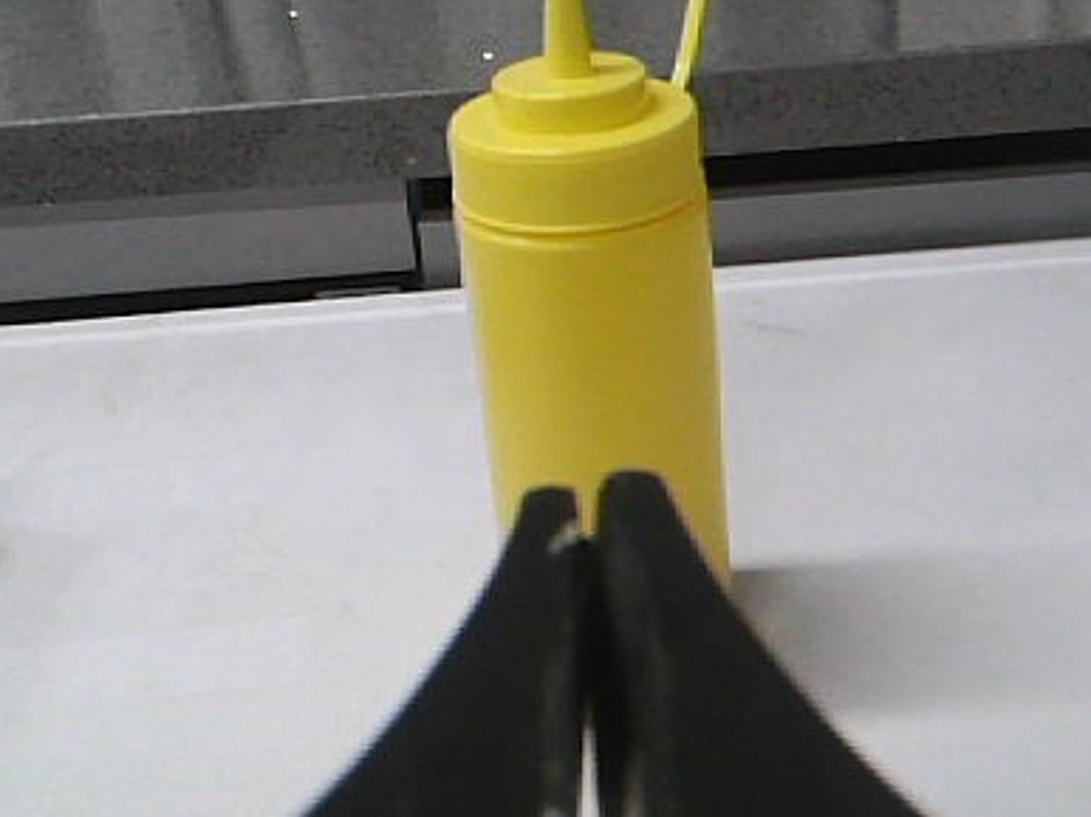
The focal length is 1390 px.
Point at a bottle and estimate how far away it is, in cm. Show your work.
Location: (583, 224)
Edge pixels: (455, 214), (706, 217)
Span in pixels = √((706 − 455)² + (217 − 214)²) = 251 px
Actual span ≈ 6.0 cm
Distance from the camera = focal length × actual span / span in pixels = 1390 × 6.0 / 251 = 33.2 cm
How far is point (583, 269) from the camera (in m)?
0.317
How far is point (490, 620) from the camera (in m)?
0.088
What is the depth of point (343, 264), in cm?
64.2
